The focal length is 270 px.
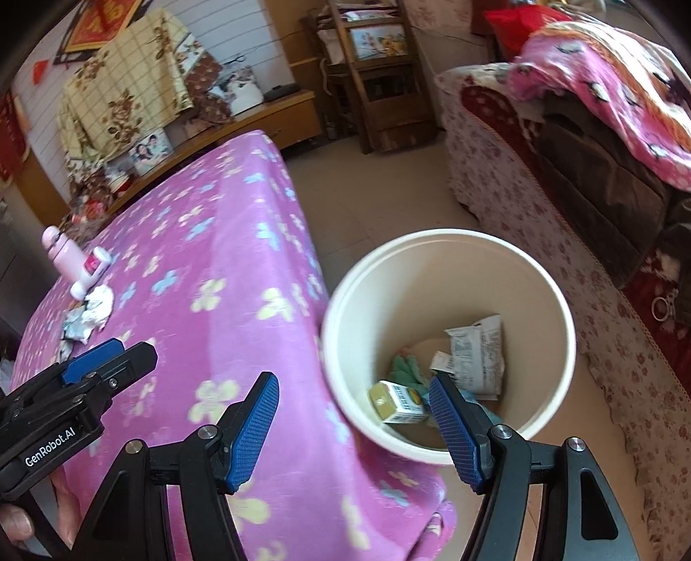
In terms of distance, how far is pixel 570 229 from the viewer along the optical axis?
35.8cm

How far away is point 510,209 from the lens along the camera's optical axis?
1.865ft

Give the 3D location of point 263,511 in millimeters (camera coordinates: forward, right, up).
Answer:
(106, -47, -126)

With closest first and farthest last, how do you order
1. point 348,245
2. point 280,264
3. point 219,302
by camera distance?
point 219,302 → point 280,264 → point 348,245

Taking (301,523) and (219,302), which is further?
(219,302)

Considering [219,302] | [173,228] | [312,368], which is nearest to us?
[312,368]

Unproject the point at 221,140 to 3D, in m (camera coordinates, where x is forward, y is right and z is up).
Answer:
(1.172, -0.632, 0.739)

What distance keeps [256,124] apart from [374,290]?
1.265 meters

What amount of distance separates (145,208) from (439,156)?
1200 millimetres

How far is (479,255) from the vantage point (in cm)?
31.4

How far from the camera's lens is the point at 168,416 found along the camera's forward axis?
158 mm

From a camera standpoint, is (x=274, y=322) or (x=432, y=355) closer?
(x=274, y=322)

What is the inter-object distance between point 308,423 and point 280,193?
16.49 inches

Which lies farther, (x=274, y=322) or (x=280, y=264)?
(x=280, y=264)

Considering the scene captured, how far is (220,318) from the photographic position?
0.683 ft

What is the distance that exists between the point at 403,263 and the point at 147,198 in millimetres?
710

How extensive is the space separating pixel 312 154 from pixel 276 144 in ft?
0.892

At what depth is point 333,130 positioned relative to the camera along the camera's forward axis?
5.083ft

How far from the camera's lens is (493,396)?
35.5cm

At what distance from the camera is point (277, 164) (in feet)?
1.954

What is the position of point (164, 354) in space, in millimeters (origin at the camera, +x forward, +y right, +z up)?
(200, -163, -62)

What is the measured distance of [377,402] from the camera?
0.326 meters

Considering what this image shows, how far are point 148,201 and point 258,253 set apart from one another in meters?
0.568
